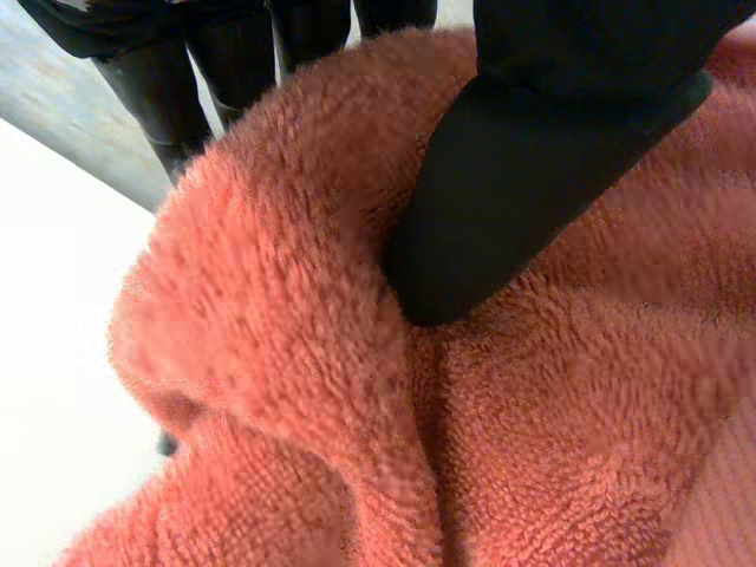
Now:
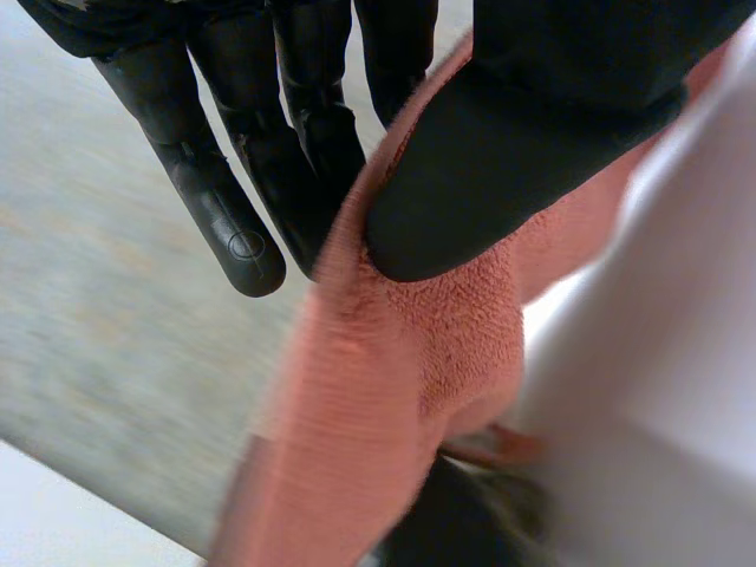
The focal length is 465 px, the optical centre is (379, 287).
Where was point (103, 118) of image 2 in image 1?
out of view
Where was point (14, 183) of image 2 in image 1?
out of view
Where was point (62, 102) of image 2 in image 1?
out of view
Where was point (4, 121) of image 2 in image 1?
out of view
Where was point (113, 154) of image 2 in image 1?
out of view
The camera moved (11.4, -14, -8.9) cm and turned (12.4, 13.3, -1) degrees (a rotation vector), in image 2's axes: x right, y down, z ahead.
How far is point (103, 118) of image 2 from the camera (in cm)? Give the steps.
Match in image 1: out of view, so can't triangulate
Depth ≈ 57.4 cm
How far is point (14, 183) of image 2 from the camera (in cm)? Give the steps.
Match in image 1: out of view, so can't triangulate
Depth ≈ 57.1 cm
